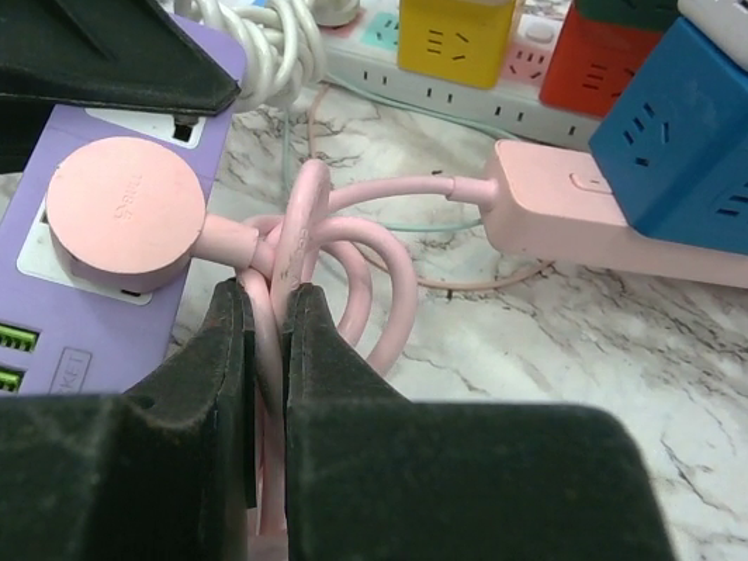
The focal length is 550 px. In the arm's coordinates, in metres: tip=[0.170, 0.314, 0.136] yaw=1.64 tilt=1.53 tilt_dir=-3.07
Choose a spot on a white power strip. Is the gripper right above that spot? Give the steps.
White power strip: at (362, 48)
Spot straight below the gripper: (279, 300)
Gap right in the picture: about 0.038 m
Gap up in the picture: about 0.226 m
Picture right, in the arm's axes = (cos(yaw), sin(yaw)) = (cos(1.64), sin(1.64)) = (-0.069, 0.998)
Picture up, in the arm's axes = (-sin(yaw), cos(yaw)) = (-0.998, -0.069)
Move = gap right * picture right + gap up * picture up = 0.038 * (-0.069, 0.998) + 0.226 * (-0.998, -0.069) = (-0.228, 0.022) m
New position = tip + move = (0.170, 0.314) + (-0.228, 0.022) = (-0.058, 0.336) m
Length of the move = sqrt((-0.228)^2 + 0.022^2) = 0.229 m
Lined up (within 0.02 m)? 0.229 >= 0.02, so no
